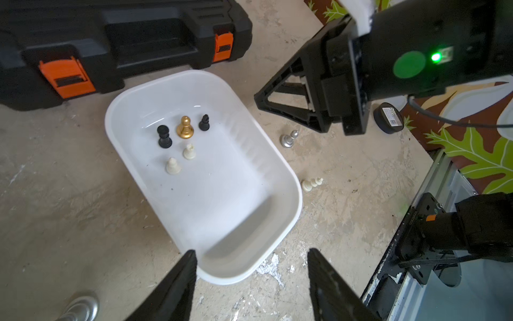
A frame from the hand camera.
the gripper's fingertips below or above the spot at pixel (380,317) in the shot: Above
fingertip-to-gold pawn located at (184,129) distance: 9 inches
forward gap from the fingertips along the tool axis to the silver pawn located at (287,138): 10 inches
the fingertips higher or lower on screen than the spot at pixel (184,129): Lower
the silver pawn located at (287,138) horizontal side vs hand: Right
